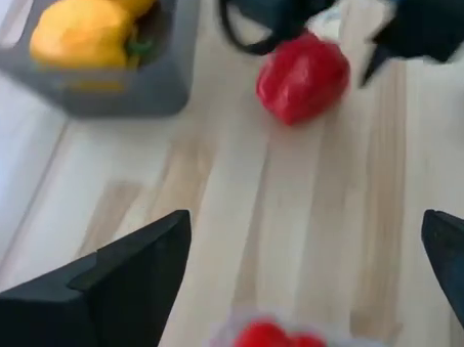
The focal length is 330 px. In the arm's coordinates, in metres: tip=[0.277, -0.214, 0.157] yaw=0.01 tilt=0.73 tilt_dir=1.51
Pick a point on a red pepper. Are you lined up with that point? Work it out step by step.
Red pepper: at (306, 70)
Spot straight below the gripper: (279, 268)
Error right in the image ≈ 0.019 m
Error up in the image ≈ 0.150 m
Image right, in the arm's axes = (cos(yaw), sin(yaw)) = (cos(0.01), sin(0.01)) = (1.000, 0.010)
Image up, in the arm's axes = (-sin(yaw), cos(yaw)) = (-0.010, 1.000)
Move = error right * image right + error up * image up = 0.019 * (1.000, 0.010) + 0.150 * (-0.010, 1.000) = (0.017, 0.150) m
New position = tip + move = (0.277, -0.214) + (0.017, 0.150) = (0.294, -0.064) m
Distance to move = sqrt(0.017^2 + 0.150^2) = 0.151 m
Lined up (within 0.02 m)? 0.151 >= 0.02, so no
